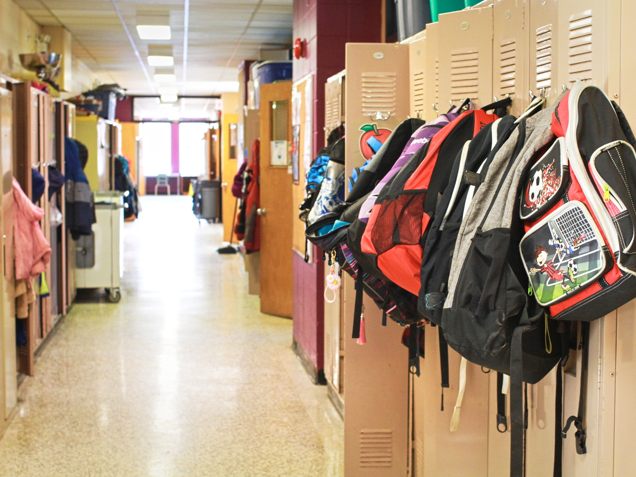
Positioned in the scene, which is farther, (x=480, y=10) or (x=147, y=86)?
(x=147, y=86)

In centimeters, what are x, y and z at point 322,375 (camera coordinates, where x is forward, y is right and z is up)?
(459, 3, -91)

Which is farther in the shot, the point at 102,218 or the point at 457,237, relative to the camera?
the point at 102,218

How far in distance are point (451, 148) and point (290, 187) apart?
432 cm

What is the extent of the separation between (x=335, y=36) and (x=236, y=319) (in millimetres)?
2828

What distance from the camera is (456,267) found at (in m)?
1.63

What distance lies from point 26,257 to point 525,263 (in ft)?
10.7

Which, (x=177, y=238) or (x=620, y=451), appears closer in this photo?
(x=620, y=451)

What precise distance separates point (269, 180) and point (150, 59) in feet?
14.7

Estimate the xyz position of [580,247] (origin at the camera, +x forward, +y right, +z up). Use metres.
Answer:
(1.34, 0.51, -0.02)

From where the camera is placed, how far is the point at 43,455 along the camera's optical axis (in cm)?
342

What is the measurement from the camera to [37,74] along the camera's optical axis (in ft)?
21.4

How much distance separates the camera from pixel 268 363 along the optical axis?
5003 mm

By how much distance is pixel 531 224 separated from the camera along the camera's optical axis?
1524mm

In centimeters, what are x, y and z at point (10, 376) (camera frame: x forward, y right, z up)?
(382, -166, -75)

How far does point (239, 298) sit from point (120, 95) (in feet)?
13.8

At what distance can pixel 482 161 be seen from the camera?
175cm

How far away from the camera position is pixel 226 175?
40.3ft

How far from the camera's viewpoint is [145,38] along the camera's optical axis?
825 centimetres

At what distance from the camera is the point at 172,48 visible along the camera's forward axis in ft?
31.0

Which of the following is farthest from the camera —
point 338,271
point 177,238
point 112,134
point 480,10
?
point 177,238

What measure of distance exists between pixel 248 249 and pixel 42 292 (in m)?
2.19

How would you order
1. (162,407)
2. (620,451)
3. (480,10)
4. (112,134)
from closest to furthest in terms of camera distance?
(620,451), (480,10), (162,407), (112,134)
